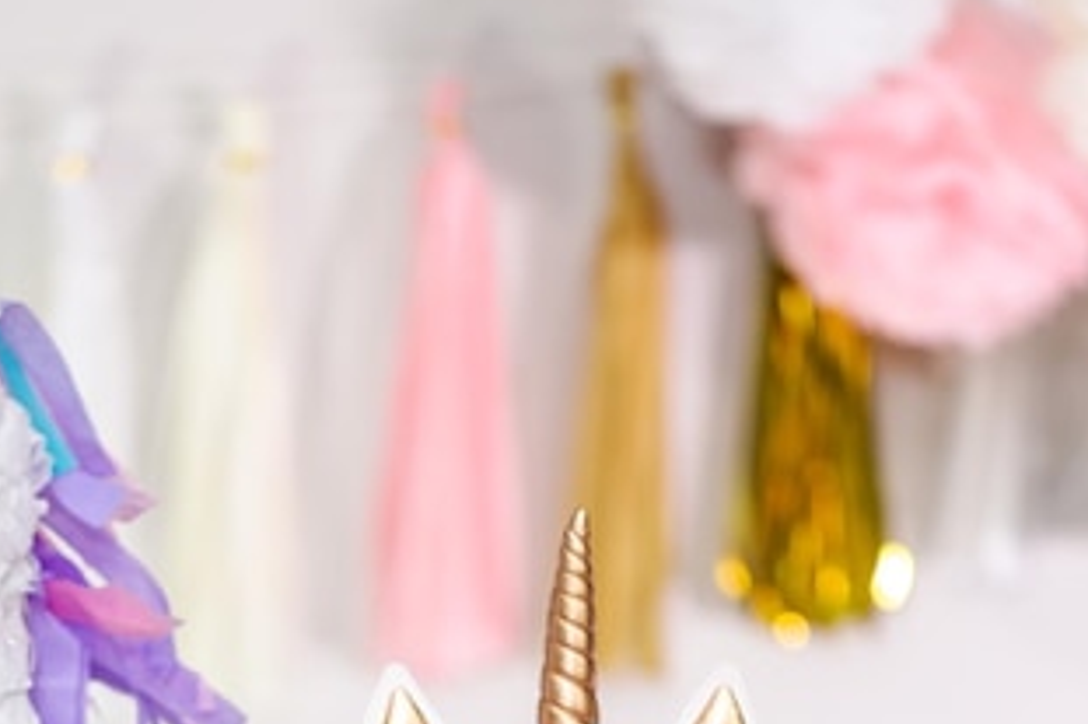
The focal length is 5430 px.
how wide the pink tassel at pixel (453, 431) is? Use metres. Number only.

0.060

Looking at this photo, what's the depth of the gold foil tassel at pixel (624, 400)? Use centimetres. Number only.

258.5

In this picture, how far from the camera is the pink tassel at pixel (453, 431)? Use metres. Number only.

2.583

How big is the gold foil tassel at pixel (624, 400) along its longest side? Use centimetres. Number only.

28.0

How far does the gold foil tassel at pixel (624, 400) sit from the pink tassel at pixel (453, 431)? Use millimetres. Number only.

83

